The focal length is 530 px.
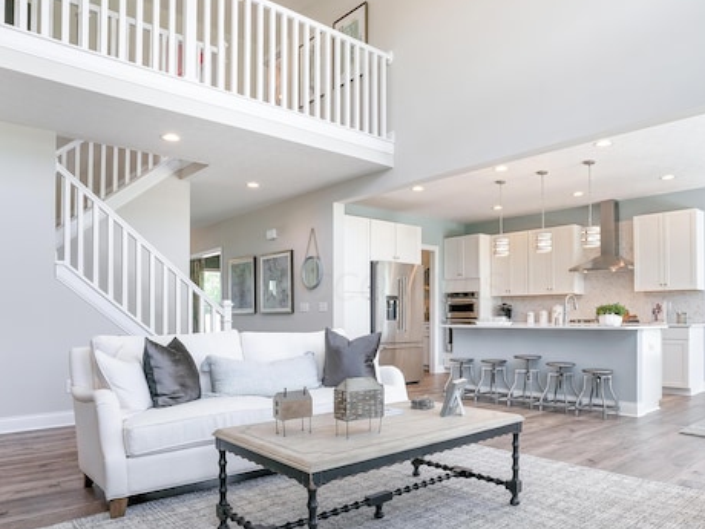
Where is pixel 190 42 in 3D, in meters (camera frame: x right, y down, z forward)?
(-1.29, -1.80, 4.56)

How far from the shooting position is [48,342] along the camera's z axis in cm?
499

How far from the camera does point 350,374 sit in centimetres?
383

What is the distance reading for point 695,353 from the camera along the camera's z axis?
21.3 feet

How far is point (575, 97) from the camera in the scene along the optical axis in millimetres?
4163

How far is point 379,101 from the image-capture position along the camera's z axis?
237 inches

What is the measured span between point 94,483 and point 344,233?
4.31 m

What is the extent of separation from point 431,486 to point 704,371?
5620 mm

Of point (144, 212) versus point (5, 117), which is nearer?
point (5, 117)

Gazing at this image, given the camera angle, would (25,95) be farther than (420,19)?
No

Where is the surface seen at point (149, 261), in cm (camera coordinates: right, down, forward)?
(-207, -2, 574)

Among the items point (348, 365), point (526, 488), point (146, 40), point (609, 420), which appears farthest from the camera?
point (146, 40)

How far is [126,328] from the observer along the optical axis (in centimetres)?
532

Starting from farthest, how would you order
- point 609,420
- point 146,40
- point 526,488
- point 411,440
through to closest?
point 146,40 > point 609,420 > point 526,488 > point 411,440

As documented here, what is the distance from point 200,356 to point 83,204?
114 inches

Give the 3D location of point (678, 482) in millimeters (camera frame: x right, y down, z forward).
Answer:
(1923, 1286, 2929)

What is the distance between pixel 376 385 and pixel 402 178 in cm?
376

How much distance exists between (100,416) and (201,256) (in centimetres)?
751

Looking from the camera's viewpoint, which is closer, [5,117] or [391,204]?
[5,117]

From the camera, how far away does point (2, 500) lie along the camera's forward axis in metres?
3.00

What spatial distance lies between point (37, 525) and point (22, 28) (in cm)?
315

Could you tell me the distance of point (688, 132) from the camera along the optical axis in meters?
4.68

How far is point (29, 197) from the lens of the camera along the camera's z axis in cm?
501
